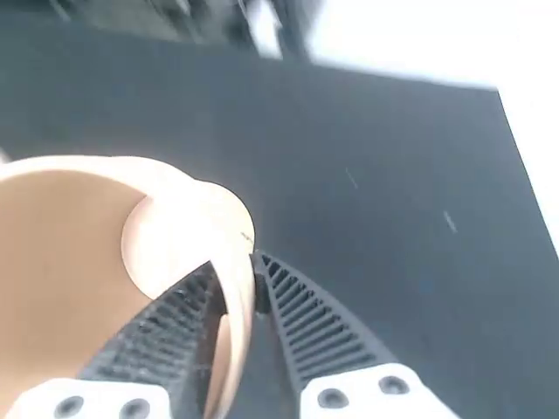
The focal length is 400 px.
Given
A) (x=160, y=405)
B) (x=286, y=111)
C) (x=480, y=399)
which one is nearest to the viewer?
(x=160, y=405)

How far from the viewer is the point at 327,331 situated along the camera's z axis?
0.318 ft

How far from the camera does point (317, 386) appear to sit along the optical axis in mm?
78

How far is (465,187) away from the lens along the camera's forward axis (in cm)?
44.6

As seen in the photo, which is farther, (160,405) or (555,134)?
(555,134)

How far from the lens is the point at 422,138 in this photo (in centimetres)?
45.9

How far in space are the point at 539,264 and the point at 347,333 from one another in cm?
42.8

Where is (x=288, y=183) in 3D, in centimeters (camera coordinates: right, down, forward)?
(1.4, -2.0, 39.7)

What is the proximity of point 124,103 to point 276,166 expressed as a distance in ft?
0.527

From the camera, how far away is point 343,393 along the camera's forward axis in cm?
7.6

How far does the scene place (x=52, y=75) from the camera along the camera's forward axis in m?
0.383

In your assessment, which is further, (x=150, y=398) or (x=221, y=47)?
(x=221, y=47)

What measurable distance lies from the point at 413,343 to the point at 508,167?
0.253m

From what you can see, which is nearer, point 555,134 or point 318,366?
point 318,366

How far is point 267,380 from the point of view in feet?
1.055

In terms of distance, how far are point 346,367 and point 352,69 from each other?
445 millimetres

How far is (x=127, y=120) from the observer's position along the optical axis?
383 mm

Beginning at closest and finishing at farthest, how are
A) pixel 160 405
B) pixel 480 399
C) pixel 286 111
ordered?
pixel 160 405 → pixel 480 399 → pixel 286 111

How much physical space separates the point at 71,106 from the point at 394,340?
36.9 centimetres

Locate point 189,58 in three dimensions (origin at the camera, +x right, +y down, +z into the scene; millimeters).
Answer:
(-91, -157, 429)

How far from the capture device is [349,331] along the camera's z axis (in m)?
0.096

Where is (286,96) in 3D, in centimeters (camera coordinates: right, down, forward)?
(1.3, -11.9, 43.9)

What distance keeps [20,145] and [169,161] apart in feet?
0.414
